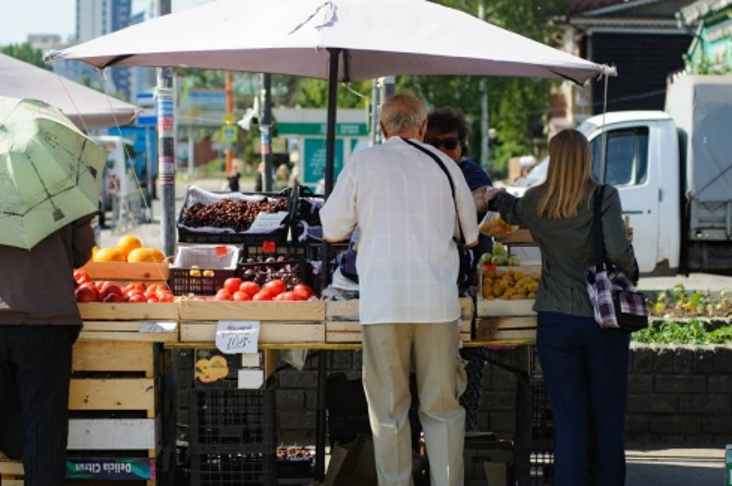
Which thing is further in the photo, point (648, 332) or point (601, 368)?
point (648, 332)

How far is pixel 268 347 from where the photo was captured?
6966 mm

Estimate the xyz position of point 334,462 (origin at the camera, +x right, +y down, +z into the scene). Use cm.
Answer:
(-17, 120, 727)

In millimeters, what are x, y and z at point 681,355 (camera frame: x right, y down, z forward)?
(2096, 745, 8923)

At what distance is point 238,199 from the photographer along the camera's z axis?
8.73m

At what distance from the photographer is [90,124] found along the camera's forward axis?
38.9 ft

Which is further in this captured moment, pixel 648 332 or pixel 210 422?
pixel 648 332

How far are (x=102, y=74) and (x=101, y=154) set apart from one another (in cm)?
77

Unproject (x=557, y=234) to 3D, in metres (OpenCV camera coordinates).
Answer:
(0.96, -0.04, 6.72)

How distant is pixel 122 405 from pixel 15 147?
57.7 inches

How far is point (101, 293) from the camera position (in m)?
7.13

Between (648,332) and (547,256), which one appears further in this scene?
(648,332)

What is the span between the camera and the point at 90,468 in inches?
276

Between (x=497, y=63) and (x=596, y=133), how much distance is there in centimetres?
1034

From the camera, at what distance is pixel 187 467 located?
25.5 ft

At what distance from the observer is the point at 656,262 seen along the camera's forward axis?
58.3ft

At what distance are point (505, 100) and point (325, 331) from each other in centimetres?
4984

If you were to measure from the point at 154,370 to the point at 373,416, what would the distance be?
1265 mm

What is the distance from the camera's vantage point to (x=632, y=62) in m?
54.1

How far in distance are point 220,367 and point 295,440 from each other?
1978mm

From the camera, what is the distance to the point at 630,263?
6.69 meters
